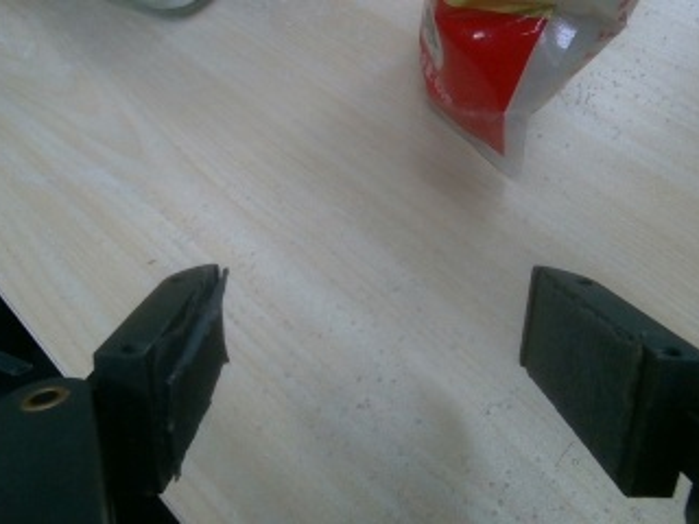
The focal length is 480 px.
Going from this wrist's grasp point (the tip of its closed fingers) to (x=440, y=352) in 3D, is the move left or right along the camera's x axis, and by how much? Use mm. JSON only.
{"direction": "right", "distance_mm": 23}

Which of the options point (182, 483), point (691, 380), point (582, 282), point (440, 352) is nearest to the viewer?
point (691, 380)

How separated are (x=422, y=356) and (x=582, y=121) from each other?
12.3 cm

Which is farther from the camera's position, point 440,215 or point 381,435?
point 440,215

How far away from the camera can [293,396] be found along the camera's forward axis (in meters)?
0.13

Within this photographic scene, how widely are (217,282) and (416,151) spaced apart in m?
0.11

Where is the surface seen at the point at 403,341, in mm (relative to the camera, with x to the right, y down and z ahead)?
(16, 24, 143)

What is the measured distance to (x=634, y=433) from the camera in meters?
0.07

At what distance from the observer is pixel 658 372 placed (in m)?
0.07

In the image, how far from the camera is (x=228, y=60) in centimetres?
20.1

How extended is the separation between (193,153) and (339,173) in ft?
0.18

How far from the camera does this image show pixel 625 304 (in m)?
0.08

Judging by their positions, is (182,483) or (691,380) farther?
(182,483)

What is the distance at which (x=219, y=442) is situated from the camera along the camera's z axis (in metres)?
0.13

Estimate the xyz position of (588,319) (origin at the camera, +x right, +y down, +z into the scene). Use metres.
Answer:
(0.039, 0.010, 0.080)

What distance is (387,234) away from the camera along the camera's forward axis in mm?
162

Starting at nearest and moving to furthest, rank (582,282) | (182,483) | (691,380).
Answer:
(691,380), (582,282), (182,483)

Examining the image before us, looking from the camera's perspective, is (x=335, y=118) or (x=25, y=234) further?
(x=335, y=118)

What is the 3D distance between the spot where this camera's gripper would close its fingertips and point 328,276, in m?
0.04

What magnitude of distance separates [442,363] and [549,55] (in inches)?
3.55

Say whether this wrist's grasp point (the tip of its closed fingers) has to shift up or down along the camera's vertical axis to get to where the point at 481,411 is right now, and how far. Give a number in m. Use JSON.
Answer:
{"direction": "down", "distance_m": 0.035}

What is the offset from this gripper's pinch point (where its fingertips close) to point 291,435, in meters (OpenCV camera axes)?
(-0.020, 0.041, 0.015)

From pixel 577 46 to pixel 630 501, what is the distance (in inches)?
4.60

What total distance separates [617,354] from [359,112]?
0.14 m

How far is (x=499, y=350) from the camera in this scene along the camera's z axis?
14.4 centimetres

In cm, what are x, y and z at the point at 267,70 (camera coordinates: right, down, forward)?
(-3.5, -8.1, 20.0)

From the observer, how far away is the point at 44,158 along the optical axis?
170 millimetres
